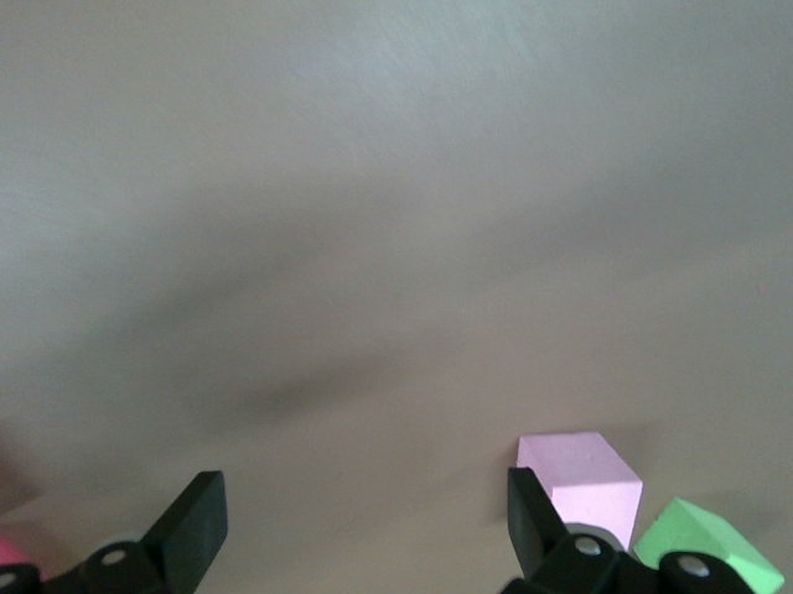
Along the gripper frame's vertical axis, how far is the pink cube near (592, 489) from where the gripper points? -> 7.9 cm down
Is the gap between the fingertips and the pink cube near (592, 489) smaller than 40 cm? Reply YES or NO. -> YES
